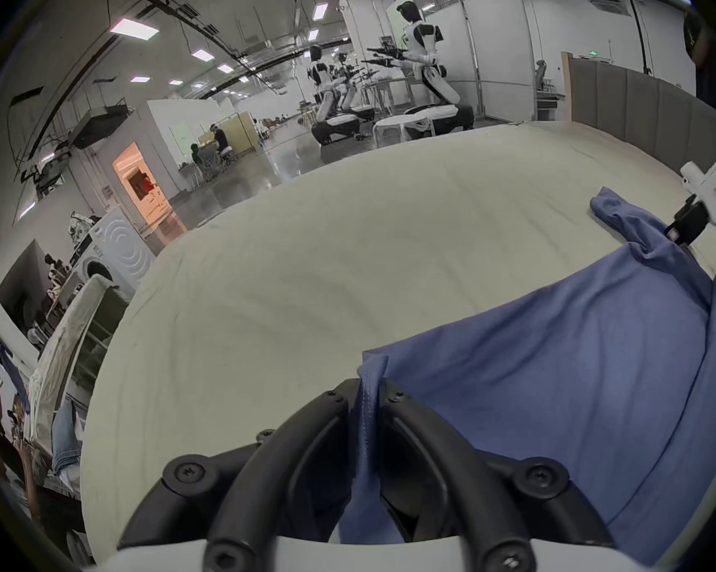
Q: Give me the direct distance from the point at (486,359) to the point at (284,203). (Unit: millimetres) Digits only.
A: 573
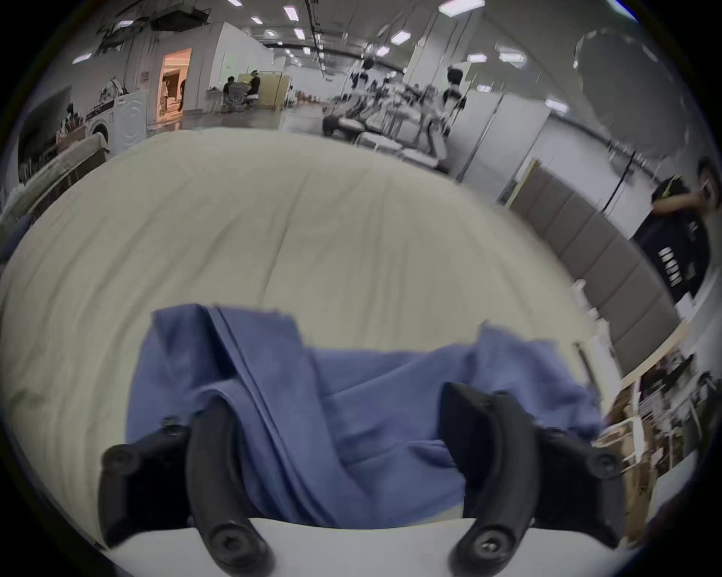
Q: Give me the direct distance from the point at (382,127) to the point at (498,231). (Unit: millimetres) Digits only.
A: 4830
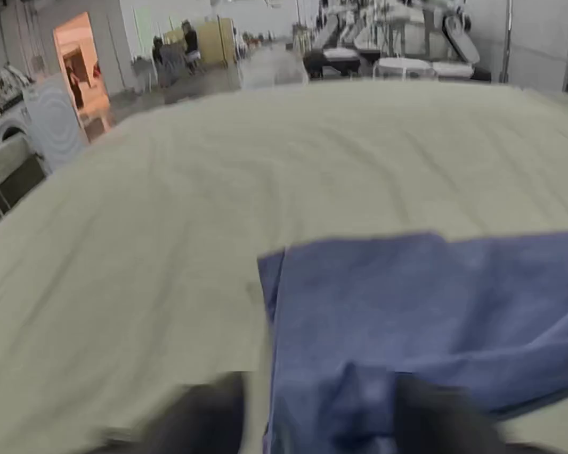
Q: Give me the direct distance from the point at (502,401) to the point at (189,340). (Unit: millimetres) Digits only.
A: 202
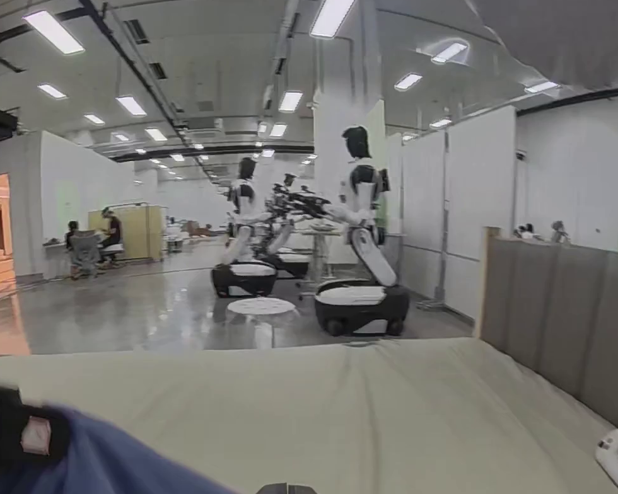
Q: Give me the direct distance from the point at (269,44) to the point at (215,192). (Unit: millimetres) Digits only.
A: 3515
